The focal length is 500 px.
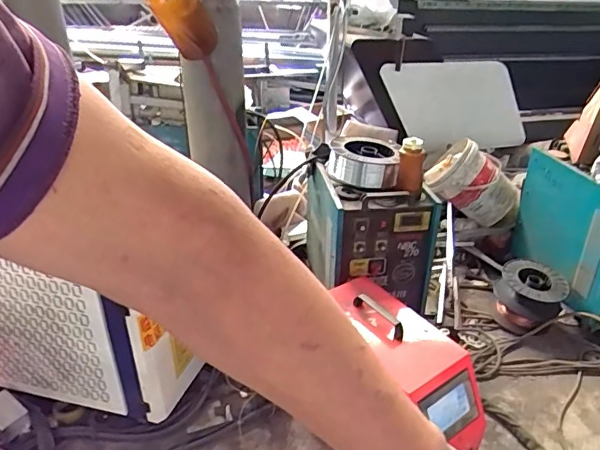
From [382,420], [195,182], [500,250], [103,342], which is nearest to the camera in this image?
[195,182]

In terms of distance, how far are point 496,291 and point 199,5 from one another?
160.6 cm

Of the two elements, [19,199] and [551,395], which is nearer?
[19,199]

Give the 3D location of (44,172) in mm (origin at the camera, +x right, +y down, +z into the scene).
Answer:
(-115, -24, 235)

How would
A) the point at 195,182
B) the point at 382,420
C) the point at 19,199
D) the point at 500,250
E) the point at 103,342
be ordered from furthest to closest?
1. the point at 500,250
2. the point at 103,342
3. the point at 382,420
4. the point at 195,182
5. the point at 19,199

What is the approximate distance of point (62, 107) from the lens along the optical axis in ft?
0.801

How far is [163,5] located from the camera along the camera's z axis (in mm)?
1568

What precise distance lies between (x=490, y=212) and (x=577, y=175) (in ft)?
1.494

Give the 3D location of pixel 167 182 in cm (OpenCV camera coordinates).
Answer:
(-7.2, -2.3, 27.9)

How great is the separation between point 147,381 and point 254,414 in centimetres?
38.6

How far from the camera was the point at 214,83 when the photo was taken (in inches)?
66.47

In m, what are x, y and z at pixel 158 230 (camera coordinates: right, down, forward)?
(-0.077, 0.003, 0.281)

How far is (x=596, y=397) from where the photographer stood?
5.512 ft

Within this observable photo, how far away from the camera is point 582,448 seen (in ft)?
4.926

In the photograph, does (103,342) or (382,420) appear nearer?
(382,420)

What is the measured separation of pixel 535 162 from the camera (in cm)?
213.2

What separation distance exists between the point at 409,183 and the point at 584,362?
0.942 meters

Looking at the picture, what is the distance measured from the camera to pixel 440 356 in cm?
137.3

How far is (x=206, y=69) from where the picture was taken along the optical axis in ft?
5.443

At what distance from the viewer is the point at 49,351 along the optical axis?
149.3 centimetres

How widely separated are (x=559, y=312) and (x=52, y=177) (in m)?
2.125

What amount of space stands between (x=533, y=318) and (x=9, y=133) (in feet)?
6.688
